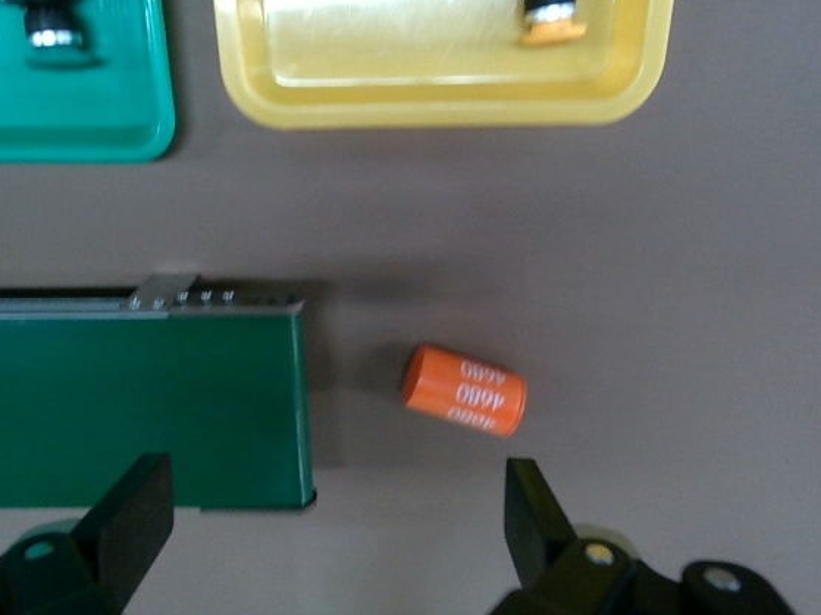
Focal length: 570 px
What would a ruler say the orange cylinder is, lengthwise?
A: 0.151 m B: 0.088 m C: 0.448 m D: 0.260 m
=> B: 0.088 m
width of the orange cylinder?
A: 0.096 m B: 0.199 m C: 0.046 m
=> C: 0.046 m
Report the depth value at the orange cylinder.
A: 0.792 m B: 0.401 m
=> B: 0.401 m
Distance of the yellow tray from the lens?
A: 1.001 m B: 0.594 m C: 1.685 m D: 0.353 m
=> D: 0.353 m
